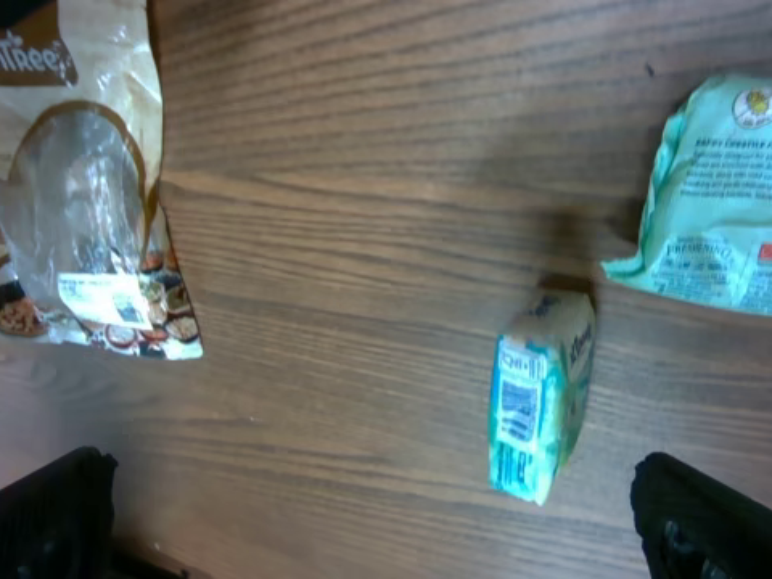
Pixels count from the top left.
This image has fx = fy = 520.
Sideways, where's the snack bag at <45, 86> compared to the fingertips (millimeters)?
left by 182 millimeters
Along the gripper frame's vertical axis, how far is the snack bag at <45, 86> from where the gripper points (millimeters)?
up by 55 millimeters
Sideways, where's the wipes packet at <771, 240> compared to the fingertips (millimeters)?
right by 119 millimeters
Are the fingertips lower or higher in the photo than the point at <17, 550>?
higher
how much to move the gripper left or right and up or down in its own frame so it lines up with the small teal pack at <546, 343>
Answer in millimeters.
right by 55 millimeters, down by 22 millimeters
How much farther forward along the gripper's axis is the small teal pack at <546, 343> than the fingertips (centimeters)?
around 8.5 centimeters
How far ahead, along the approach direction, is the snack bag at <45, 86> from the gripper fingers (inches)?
around 8.6 inches
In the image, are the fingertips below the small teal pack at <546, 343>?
yes
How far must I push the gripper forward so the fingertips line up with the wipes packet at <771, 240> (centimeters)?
around 8.2 centimeters
